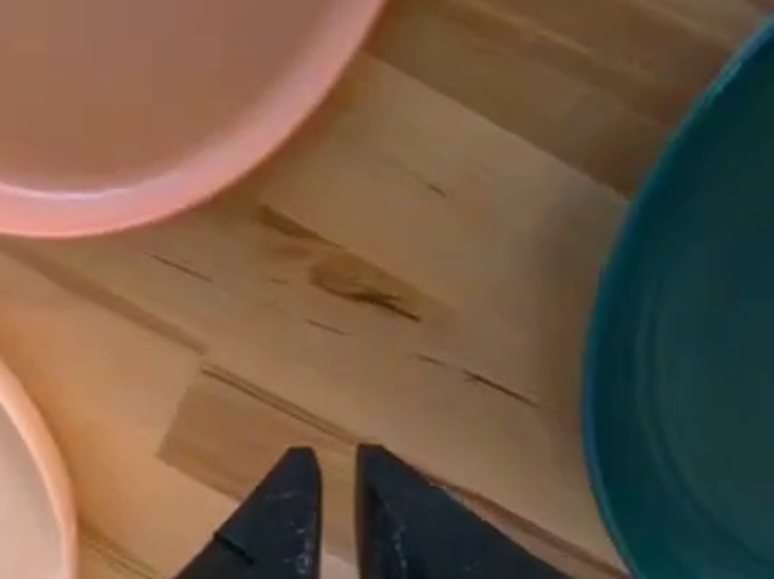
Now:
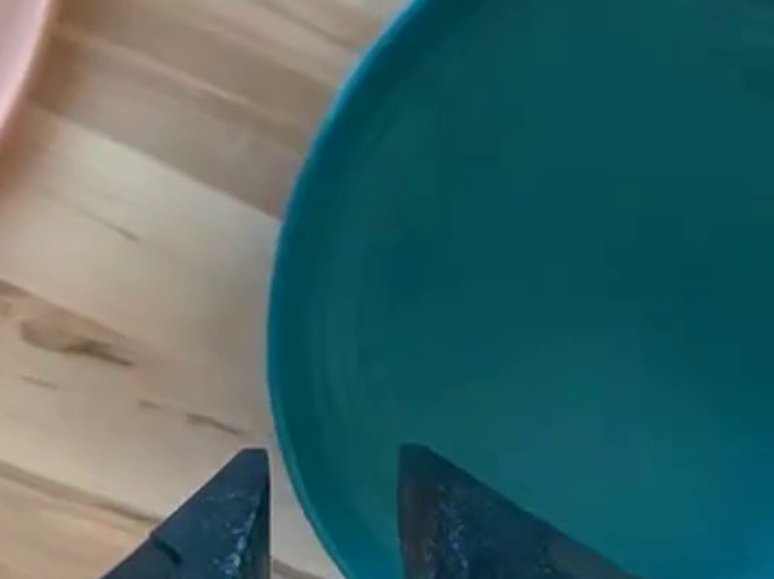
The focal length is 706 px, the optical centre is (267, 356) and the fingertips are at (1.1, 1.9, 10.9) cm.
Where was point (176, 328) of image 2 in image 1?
[471, 288]
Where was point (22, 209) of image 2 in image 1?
[334, 157]
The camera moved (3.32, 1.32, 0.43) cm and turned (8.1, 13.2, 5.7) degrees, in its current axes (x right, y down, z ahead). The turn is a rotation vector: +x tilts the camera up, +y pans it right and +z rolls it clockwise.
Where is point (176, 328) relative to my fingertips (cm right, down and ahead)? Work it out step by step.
Same point in image 1: (471, 288)
Lens distortion: small
With the camera's turn undone = (471, 288) rotated by (-8.1, -13.2, -5.7) degrees = (300, 378)
Shift in x = 300 - 176 = 124 px
Pixels from centre = 300 - 267 = 33 px
Depth = (focal length * move right - pixels from centre * move ahead) / shift = (706 * 3.32 - 33 * 0.43) / 124 = (2343.92 - 14.19) / 124 = 2329.73 / 124 = 18.8 cm
Right of the camera = (x - centre x) * depth / focal length = (176 - 267) * 18.8 / 706 = -2.4 cm
Down from the camera = (y - centre y) * depth / focal length = (328 - 356) * 18.8 / 706 = -0.7 cm
Offset = (right, down, depth) - fingertips = (-2.4, -0.7, 18.8) - (1.1, 1.9, 10.9) = (-3.5, -2.6, 7.9) cm
Is that point where the fingertips would close? no
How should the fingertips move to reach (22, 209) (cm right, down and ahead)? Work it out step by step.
Same point in image 1: (334, 157)
Lens distortion: small
With the camera's turn undone = (334, 157) rotated by (-8.1, -13.2, -5.7) degrees = (156, 263)
Shift in x = 156 - 22 = 134 px
Pixels from centre = 156 - 267 = -111 px
Depth = (focal length * move right - pixels from centre * move ahead) / shift = (706 * 3.32 - (-111) * 0.43) / 134 = (2343.92 - (-47.73)) / 134 = 2391.65 / 134 = 17.8 cm
Right of the camera = (x - centre x) * depth / focal length = (22 - 267) * 17.8 / 706 = -6.2 cm
Down from the camera = (y - centre y) * depth / focal length = (209 - 356) * 17.8 / 706 = -3.7 cm
Offset = (right, down, depth) - fingertips = (-6.2, -3.7, 17.8) - (1.1, 1.9, 10.9) = (-7.3, -5.6, 6.9) cm
Is that point where the fingertips would close? no
